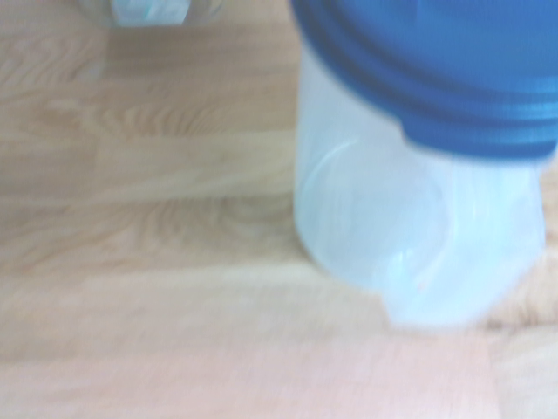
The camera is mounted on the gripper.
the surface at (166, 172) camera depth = 0.373 m
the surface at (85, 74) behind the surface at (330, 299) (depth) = 0.067 m
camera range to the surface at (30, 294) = 0.335 m
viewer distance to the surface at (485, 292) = 0.339 m
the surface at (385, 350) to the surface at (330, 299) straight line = 0.045 m
